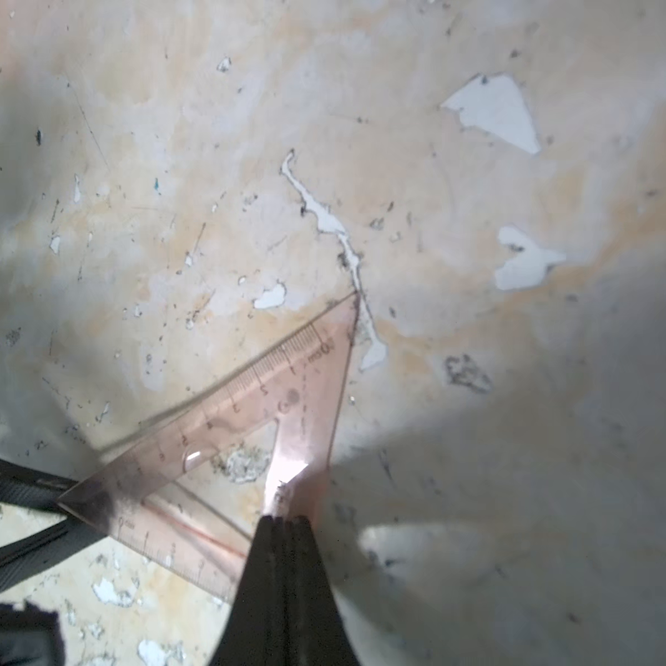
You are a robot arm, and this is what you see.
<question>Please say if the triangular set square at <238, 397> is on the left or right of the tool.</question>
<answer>left</answer>
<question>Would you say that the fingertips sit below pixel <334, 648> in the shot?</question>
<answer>no</answer>
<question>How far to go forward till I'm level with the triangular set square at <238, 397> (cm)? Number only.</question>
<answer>2.2</answer>
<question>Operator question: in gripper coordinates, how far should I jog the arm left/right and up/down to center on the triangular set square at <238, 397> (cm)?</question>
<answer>left by 1.2, then up by 2.4</answer>
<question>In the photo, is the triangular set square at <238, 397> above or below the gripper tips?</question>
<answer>above</answer>
